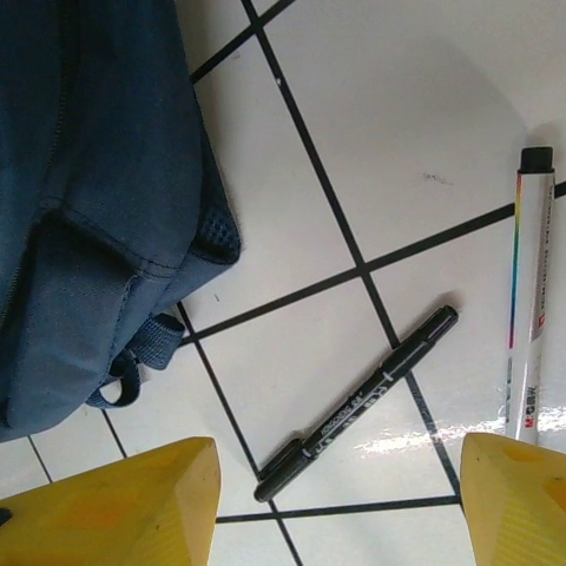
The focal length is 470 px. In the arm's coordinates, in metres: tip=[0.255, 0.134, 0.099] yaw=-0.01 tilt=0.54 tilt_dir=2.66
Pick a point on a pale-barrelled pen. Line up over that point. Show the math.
Pale-barrelled pen: at (524, 295)
Spot straight below the gripper: (446, 334)
Gap right in the picture ≈ 0.024 m
Gap up in the picture ≈ 0.016 m
Picture right, in the arm's axes = (cos(yaw), sin(yaw)) = (cos(-0.01), sin(-0.01)) = (1.000, -0.010)
Picture up, in the arm's axes = (-sin(yaw), cos(yaw)) = (0.010, 1.000)
Move = gap right × picture right + gap up × picture up = 0.024 × (1.000, -0.010) + 0.016 × (0.010, 1.000) = (0.024, 0.016) m
New position = tip + move = (0.255, 0.134) + (0.024, 0.016) = (0.279, 0.150) m
Distance to move = √(0.024² + 0.016²) = 0.029 m
Lined up already (within 0.02 m)? 0.029 ≥ 0.02, so no
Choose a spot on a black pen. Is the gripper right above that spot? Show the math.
Black pen: at (357, 403)
Spot straight below the gripper: (446, 334)
Gap right in the picture ≈ -0.035 m
Gap up in the picture ≈ -0.033 m
Picture right, in the arm's axes = (cos(yaw), sin(yaw)) = (cos(-0.01), sin(-0.01)) = (1.000, -0.010)
Picture up, in the arm's axes = (-sin(yaw), cos(yaw)) = (0.010, 1.000)
Move = gap right × picture right + gap up × picture up = -0.035 × (1.000, -0.010) + (-0.033) × (0.010, 1.000) = (-0.035, -0.033) m
New position = tip + move = (0.255, 0.134) + (-0.035, -0.033) = (0.220, 0.101) m
Distance to move = √((-0.035)² + (-0.033)²) = 0.048 m
Lined up (within 0.02 m)? 0.048 ≥ 0.02, so no
